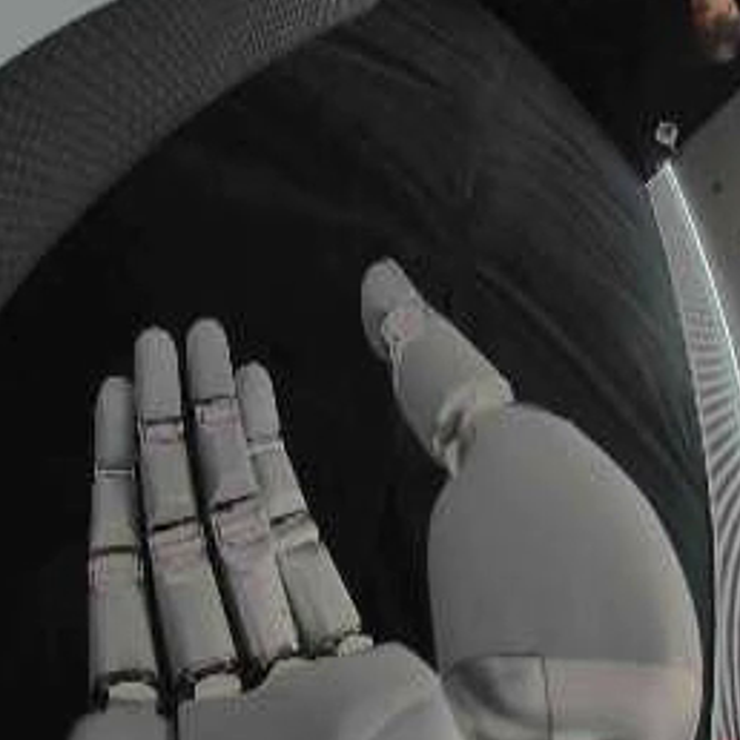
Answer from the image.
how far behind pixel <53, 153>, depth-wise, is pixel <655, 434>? 33.4 in.
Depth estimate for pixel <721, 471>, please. 46.3 in.
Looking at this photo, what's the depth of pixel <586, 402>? 33.9 in.
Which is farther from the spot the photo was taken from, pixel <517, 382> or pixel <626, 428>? Pixel <626, 428>.
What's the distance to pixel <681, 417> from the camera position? 48.0 in.
